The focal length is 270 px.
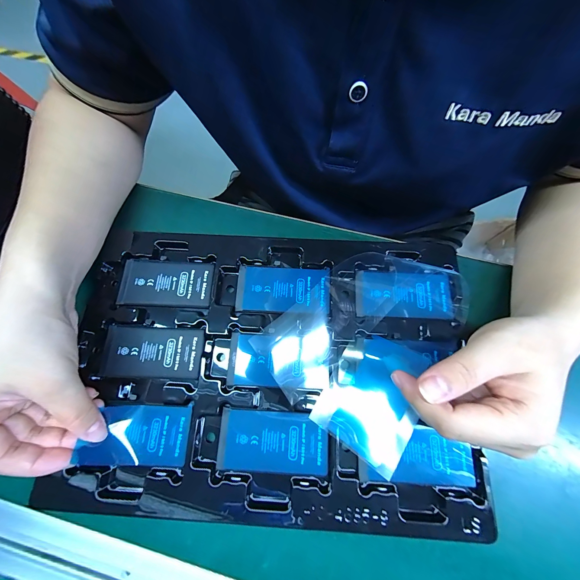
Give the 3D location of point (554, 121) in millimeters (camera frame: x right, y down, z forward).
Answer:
(175, -112, 179)

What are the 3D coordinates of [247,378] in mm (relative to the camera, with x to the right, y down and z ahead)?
(-36, 75, 229)

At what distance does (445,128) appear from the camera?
18.8cm

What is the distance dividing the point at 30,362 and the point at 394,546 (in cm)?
27.8

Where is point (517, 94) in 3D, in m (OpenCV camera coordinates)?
(0.138, -0.118, 0.164)

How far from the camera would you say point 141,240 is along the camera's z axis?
0.856 ft

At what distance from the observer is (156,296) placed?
25.0cm

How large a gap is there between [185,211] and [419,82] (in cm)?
22.8

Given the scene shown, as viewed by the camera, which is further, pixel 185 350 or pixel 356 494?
pixel 185 350

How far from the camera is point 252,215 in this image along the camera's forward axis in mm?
288

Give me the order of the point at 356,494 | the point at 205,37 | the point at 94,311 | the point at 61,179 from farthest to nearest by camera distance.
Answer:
the point at 94,311, the point at 61,179, the point at 356,494, the point at 205,37

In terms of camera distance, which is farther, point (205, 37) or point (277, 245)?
point (277, 245)

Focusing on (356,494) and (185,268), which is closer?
(356,494)

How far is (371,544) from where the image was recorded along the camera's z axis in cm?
19.7

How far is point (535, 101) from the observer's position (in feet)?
0.543

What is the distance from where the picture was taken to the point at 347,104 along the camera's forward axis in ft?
0.615

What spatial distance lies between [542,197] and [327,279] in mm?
228

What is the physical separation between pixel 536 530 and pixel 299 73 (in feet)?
1.216

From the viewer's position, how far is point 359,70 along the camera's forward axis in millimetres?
169

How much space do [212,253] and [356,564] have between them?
0.267 meters

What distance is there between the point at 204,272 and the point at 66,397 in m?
0.135

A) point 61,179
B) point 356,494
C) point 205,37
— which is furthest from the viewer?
point 61,179

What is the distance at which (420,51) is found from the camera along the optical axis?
158 millimetres
